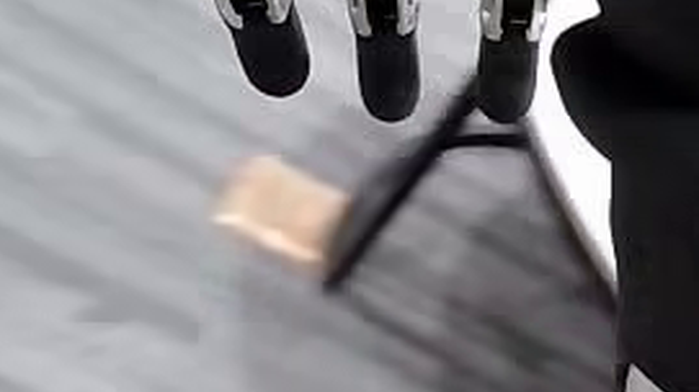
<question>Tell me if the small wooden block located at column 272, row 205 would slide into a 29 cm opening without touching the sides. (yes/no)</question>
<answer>Yes.</answer>
